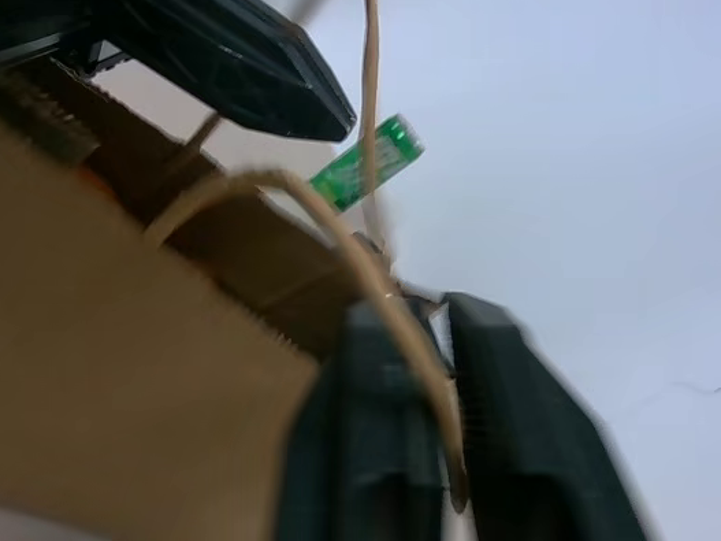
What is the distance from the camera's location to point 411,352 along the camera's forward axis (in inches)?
2.76

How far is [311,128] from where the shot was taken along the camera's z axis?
14.3 cm

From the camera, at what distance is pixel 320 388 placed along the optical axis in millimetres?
67

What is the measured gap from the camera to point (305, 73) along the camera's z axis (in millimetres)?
134

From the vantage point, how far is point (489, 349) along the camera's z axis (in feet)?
0.231

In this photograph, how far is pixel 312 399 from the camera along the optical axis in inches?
2.59

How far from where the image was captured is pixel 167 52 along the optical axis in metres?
0.137

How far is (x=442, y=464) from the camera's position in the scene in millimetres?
62

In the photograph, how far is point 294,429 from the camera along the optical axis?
0.063 m
